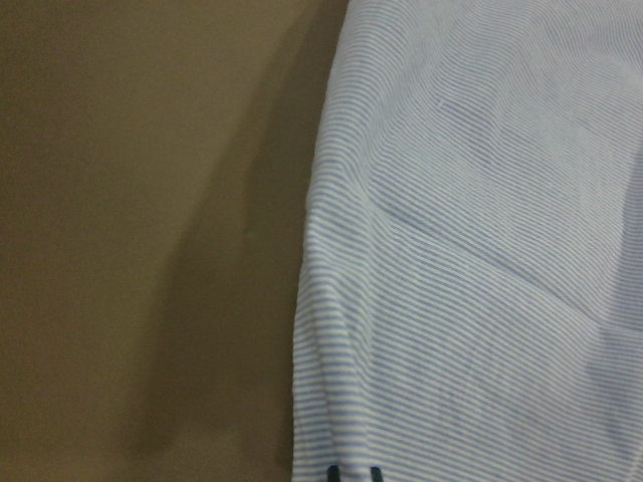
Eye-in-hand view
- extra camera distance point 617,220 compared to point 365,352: 0.09 metres
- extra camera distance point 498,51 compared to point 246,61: 0.05 metres
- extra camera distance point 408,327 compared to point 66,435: 0.04 metres
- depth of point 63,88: 0.16 metres
